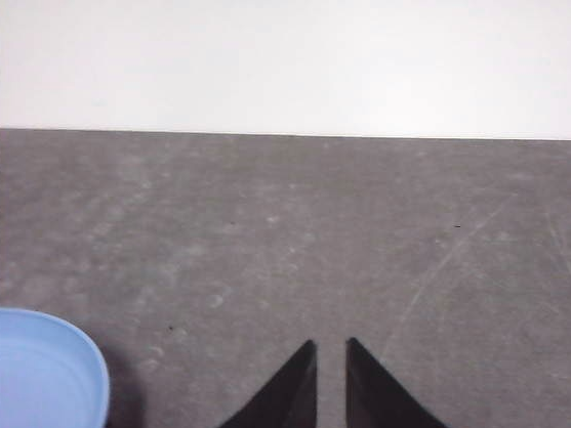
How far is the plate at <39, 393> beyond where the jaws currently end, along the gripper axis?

I'd say 11.5 cm.

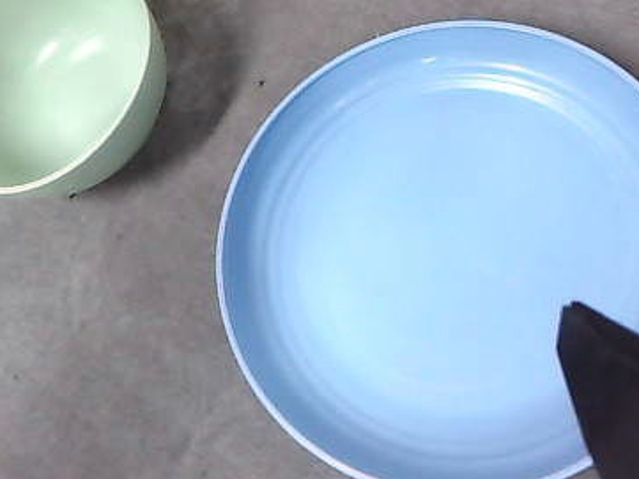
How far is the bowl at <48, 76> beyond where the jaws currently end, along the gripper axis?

I'd say 34.6 cm.

